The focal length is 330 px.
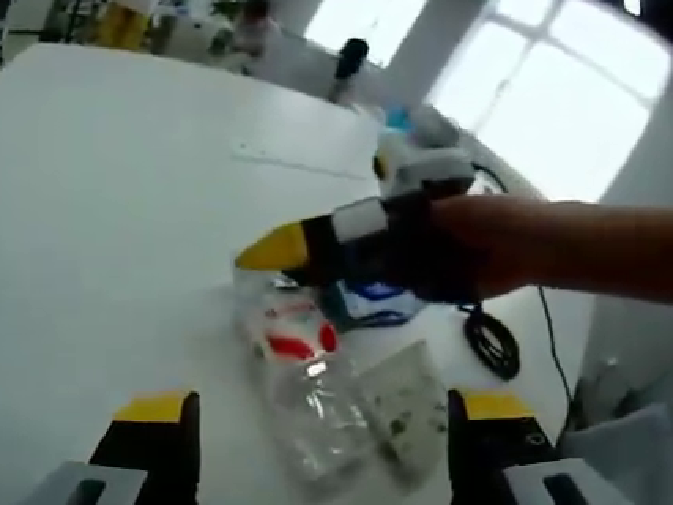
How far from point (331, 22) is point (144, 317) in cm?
440.8

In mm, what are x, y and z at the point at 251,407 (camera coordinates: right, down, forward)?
(-55, 104, 201)

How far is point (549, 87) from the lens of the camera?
203.6 cm

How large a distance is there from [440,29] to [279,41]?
2.031 metres

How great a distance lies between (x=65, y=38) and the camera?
1.920m

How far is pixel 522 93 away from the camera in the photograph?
2205 millimetres

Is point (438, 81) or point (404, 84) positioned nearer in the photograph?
point (438, 81)

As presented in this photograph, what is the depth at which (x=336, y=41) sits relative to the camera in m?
3.464

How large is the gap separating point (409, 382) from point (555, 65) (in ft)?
9.601

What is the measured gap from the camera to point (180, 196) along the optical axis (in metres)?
0.329

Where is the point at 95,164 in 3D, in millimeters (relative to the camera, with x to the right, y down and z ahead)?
(-265, -98, 291)

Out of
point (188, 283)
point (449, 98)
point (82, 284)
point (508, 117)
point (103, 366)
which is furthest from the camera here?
point (449, 98)

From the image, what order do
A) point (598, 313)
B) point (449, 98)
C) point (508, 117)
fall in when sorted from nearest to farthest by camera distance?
point (598, 313), point (508, 117), point (449, 98)

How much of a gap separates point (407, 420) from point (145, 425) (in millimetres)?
174

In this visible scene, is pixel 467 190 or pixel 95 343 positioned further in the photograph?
pixel 467 190

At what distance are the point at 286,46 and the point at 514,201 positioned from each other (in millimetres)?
1673

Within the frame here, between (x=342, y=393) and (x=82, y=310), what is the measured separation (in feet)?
0.615

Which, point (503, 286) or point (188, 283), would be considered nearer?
point (503, 286)

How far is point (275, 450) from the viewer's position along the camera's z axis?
185mm

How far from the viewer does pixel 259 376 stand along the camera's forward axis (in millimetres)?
223

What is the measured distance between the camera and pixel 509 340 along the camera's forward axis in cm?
43.7

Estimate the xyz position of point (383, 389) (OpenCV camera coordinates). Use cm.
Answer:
(3.3, 9.1, 21.0)

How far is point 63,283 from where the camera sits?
18.3 cm
